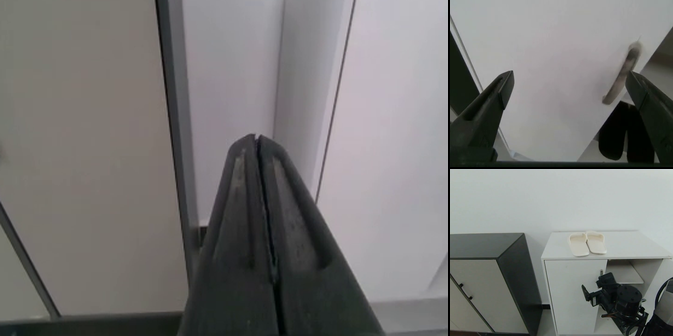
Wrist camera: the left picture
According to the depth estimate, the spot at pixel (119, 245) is 22.4 in from the camera.
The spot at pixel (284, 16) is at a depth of 22.9 in.
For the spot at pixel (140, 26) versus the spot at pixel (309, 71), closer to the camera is the spot at pixel (140, 26).
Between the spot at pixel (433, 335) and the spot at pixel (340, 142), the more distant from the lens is the spot at pixel (433, 335).
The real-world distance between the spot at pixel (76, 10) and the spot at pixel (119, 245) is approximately 13.6 in.
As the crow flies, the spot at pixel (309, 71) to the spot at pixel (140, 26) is 8.4 in.
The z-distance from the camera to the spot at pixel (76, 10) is 12.9 in.
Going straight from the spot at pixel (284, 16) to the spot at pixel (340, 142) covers 9.1 in.
